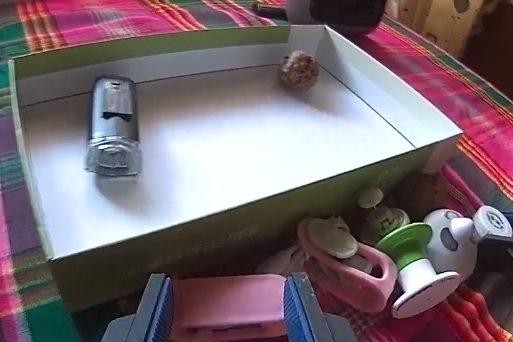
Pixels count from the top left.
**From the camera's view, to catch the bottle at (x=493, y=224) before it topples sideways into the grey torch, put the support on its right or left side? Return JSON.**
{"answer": "left"}

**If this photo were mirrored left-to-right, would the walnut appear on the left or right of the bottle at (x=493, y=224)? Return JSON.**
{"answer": "right"}

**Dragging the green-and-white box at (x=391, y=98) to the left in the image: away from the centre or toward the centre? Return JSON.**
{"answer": "toward the centre"}

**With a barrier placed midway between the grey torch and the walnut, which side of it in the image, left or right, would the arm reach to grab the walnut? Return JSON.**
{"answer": "right"}

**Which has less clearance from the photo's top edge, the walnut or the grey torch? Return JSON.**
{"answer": "the walnut"}

